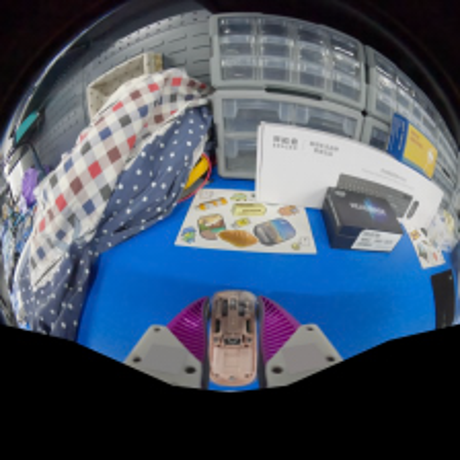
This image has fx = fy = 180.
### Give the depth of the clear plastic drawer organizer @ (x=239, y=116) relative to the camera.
27.5 cm.

